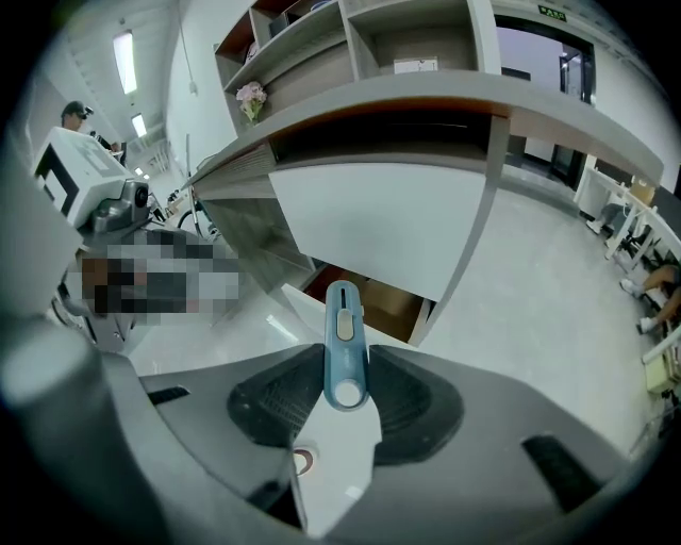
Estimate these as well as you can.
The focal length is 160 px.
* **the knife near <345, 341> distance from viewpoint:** 113 millimeters
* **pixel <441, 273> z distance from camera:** 124 millimeters
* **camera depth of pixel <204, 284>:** 764 millimeters
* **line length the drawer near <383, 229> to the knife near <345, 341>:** 93 millimeters
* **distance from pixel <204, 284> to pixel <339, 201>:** 1043 millimeters
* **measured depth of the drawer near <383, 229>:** 129 millimeters
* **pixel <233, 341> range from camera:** 748 millimeters
